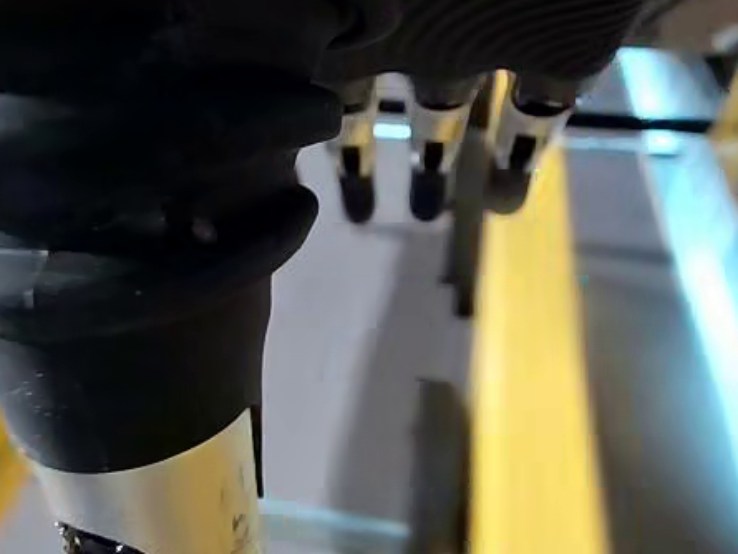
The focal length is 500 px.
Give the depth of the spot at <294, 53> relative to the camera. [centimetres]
6.0
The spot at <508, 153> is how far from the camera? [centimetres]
14.1
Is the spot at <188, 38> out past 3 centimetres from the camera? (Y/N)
Y
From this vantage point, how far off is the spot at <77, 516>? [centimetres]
8.4
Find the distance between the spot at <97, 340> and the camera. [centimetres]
6.2
